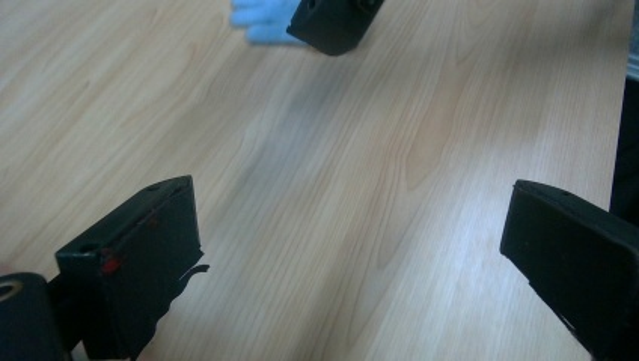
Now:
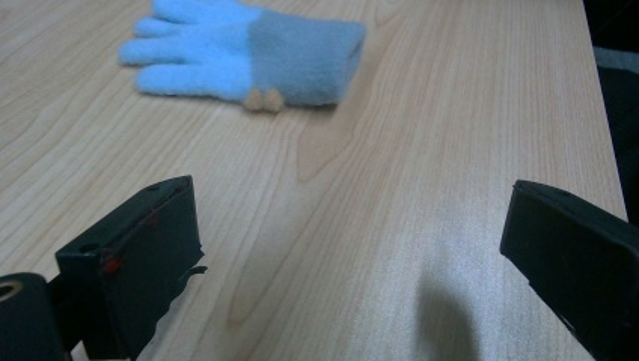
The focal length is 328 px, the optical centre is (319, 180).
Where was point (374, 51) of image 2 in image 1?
[454, 89]
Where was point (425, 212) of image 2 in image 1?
[482, 214]
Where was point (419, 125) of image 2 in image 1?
[483, 153]
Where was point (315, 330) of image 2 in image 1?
[421, 273]
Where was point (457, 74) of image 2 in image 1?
[513, 111]
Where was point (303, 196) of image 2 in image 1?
[411, 199]
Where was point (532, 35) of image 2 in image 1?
[578, 74]
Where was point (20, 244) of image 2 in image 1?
[263, 219]
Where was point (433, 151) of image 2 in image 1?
[490, 173]
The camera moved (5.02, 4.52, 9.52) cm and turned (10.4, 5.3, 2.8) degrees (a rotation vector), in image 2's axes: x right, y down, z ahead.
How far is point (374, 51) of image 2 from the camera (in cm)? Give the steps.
Same point in image 1: (454, 89)
Lens distortion: small
Without the rotation = (454, 89) rotated by (-10.4, -5.3, -2.8) degrees = (413, 147)
Parallax in y = 147 - 51 = 96 px
Pixels from centre = 147 - 180 = -33 px
Depth = (focal length × move down - pixels from centre × move ahead) / parallax = (328 × 4.52 - (-33) × 9.52) / 96 = (1482.56 - (-314.16)) / 96 = 1796.72 / 96 = 18.7 cm
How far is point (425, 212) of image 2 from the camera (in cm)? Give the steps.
Same point in image 1: (482, 214)
Lens distortion: small
Without the rotation = (482, 214) rotated by (-10.4, -5.3, -2.8) degrees = (453, 266)
Parallax in y = 266 - 212 = 54 px
Pixels from centre = 266 - 180 = 86 px
Depth = (focal length × move down - pixels from centre × move ahead) / parallax = (328 × 4.52 - 86 × 9.52) / 54 = (1482.56 - 818.72) / 54 = 663.84 / 54 = 12.3 cm
